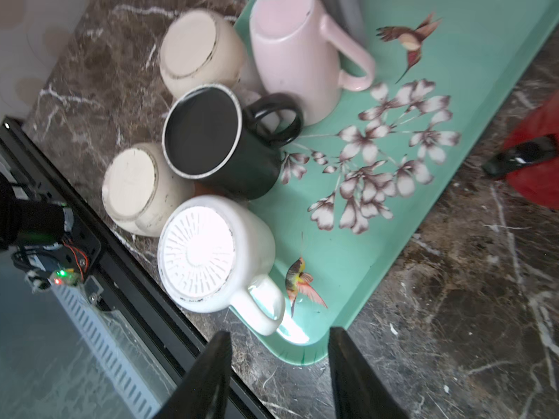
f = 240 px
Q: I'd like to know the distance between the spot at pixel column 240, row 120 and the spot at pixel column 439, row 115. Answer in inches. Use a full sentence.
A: The direct distance between the spot at pixel column 240, row 120 and the spot at pixel column 439, row 115 works out to 7.7 inches.
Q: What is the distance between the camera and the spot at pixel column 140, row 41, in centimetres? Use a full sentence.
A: Seen from the camera, the spot at pixel column 140, row 41 lies at a depth of 38.7 centimetres.
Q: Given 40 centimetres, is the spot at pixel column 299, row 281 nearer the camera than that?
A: yes
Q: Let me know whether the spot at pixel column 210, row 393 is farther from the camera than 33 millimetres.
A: yes
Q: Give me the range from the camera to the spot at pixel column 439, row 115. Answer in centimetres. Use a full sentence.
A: The spot at pixel column 439, row 115 sits 23.1 centimetres from the camera.
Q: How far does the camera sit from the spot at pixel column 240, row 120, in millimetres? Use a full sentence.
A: The estimated depth of the spot at pixel column 240, row 120 from the camera is 185 millimetres.
